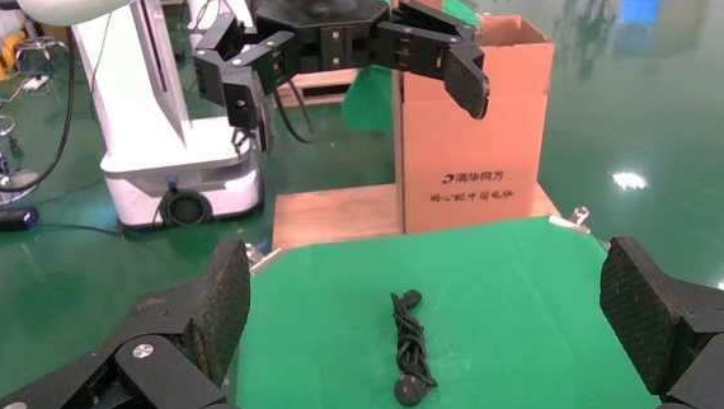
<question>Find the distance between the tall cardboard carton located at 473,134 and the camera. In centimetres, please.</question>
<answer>151.7 centimetres</answer>
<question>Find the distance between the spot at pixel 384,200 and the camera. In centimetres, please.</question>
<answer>225.8 centimetres</answer>
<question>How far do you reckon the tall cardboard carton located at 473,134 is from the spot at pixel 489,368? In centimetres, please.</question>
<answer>91.6 centimetres</answer>
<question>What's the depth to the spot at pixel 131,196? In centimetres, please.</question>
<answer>233.6 centimetres</answer>
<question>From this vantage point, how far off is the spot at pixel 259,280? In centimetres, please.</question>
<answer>90.8 centimetres</answer>
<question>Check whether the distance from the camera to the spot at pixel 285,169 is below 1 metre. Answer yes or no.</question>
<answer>no</answer>
